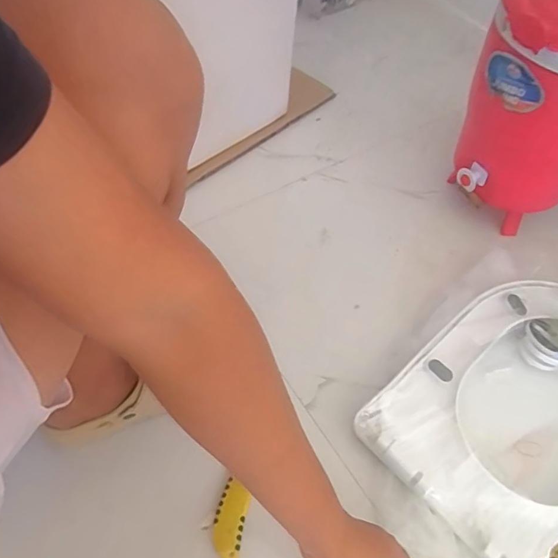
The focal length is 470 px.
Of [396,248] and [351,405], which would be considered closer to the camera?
[351,405]

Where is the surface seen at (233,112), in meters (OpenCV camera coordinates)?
(-0.082, -0.312, 0.922)

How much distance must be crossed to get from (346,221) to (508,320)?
12.56 inches

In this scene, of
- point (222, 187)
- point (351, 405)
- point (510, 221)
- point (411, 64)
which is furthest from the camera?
point (411, 64)

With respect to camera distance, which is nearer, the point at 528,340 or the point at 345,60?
the point at 528,340

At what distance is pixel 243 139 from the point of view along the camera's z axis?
937mm

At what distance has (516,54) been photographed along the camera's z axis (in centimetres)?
57.3

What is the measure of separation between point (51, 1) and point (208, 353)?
8.60 inches

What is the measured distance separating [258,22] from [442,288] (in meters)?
0.569

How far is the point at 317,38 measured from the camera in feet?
3.871

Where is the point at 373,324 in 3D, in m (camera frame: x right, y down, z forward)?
(0.147, 0.070, 0.710)

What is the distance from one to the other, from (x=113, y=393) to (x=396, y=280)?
1.465ft

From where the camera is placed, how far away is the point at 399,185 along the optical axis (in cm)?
88.6

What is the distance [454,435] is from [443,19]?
98.7cm

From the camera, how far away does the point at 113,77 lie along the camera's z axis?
0.297 meters

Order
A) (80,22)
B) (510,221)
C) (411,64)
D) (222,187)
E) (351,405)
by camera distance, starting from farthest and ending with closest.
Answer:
(411,64), (222,187), (510,221), (351,405), (80,22)

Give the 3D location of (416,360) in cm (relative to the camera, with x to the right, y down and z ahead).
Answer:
(18.7, 11.2, 62.3)

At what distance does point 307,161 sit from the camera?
0.926 metres

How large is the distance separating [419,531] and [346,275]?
390mm

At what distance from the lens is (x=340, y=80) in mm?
1167

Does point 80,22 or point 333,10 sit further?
point 333,10

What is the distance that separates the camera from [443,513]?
53.9cm

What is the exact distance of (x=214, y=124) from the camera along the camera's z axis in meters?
0.914
